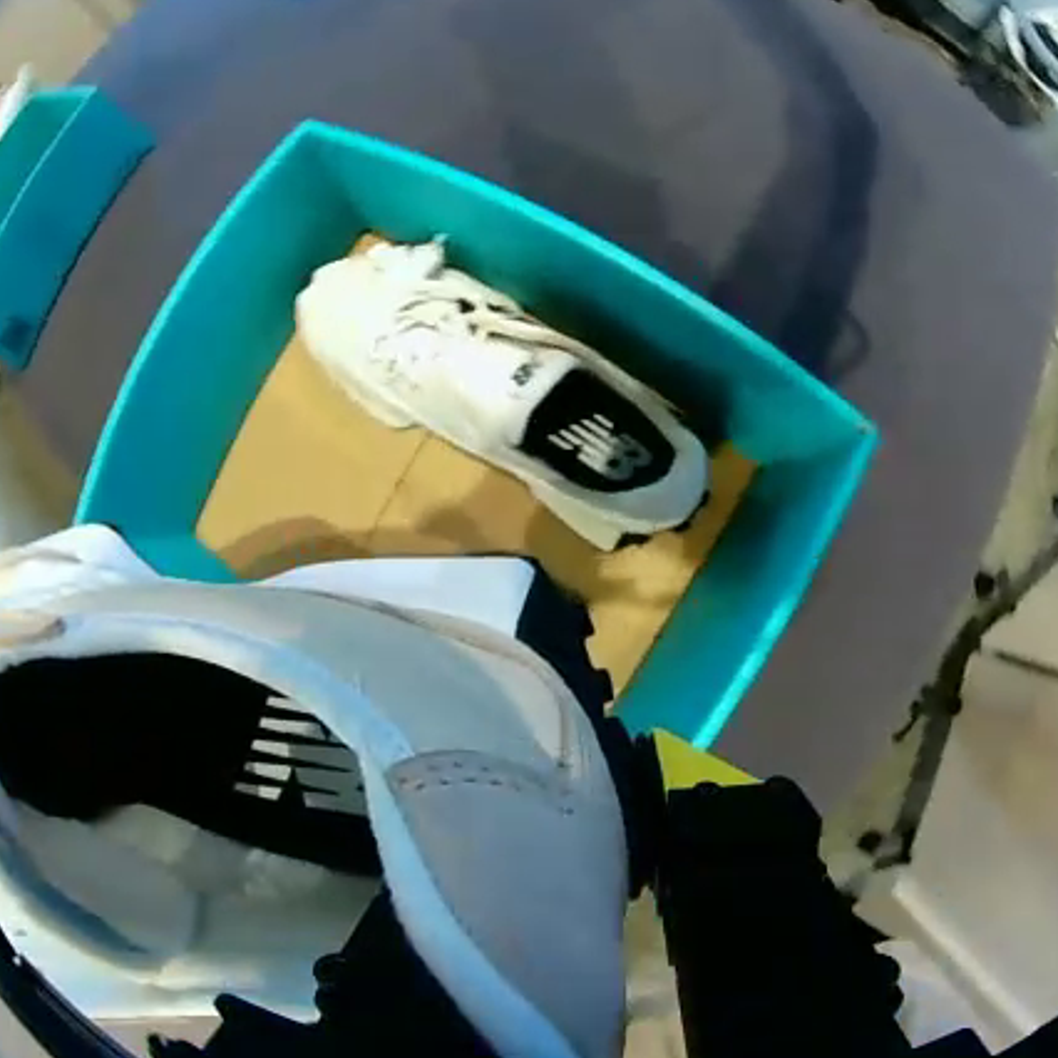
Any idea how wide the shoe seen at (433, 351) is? 7 centimeters
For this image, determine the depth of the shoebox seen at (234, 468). 33 centimeters
